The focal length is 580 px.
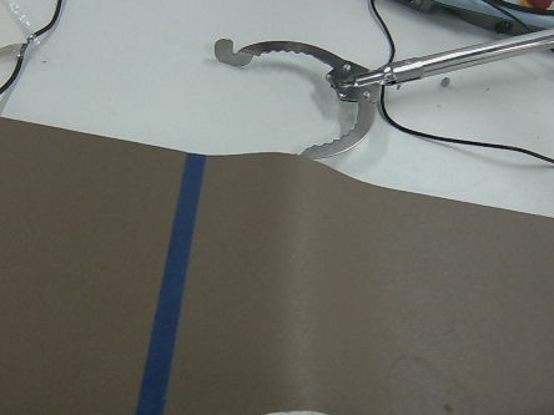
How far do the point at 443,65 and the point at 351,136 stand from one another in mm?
132

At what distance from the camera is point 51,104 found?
44.2 cm

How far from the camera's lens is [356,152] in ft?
1.596

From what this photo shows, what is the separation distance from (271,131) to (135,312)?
26.9cm

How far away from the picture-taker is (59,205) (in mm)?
262

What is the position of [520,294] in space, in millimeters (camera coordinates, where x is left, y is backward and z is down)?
(-119, -292, 43)

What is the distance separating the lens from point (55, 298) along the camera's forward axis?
233 mm

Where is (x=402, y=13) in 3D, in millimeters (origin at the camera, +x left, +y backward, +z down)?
(-135, -640, -210)

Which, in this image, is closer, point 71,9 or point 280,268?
point 280,268

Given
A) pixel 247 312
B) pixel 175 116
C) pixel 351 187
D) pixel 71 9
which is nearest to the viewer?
pixel 247 312

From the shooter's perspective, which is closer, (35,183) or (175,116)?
(35,183)

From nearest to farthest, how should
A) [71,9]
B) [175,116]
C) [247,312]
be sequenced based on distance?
[247,312]
[175,116]
[71,9]

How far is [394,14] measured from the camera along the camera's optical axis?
0.635 meters

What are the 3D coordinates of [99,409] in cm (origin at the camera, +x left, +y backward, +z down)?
(6.6, -21.1, 7.5)

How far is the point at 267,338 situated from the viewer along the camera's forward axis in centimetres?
24.4

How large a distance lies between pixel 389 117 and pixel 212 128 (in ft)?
0.537

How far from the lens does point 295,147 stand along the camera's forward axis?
47.3 cm

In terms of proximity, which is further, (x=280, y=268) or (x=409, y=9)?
(x=409, y=9)

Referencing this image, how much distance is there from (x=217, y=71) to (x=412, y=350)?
33.2 centimetres

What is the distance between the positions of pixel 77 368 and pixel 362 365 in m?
0.116

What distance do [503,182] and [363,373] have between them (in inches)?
12.39

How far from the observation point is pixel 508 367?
26.4 centimetres

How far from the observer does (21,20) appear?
1.608ft
